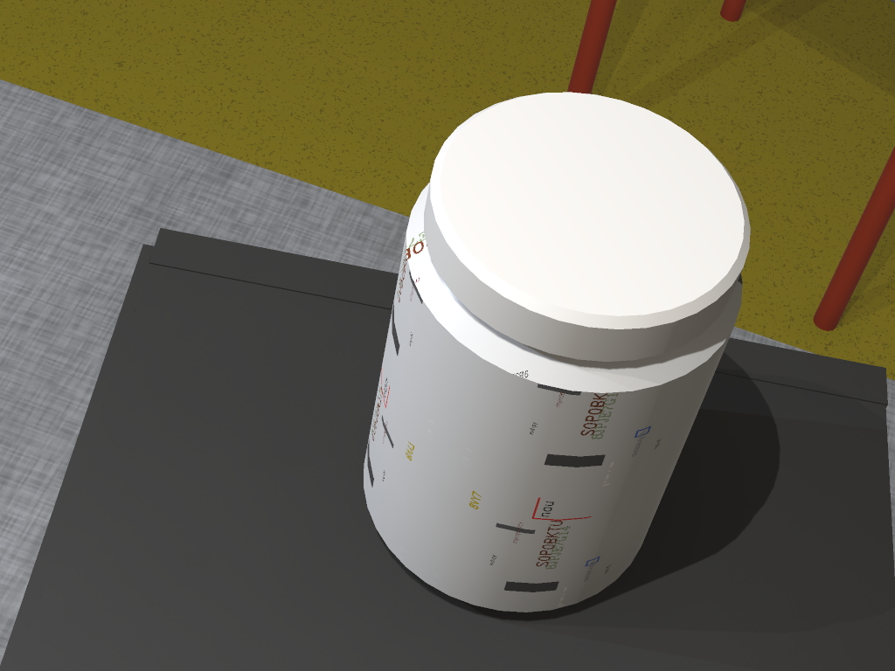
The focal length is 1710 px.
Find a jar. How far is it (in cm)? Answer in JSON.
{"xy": [550, 346], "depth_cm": 36.8}
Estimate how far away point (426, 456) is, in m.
0.41
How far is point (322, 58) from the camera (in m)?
2.12
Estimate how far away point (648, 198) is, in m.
0.39
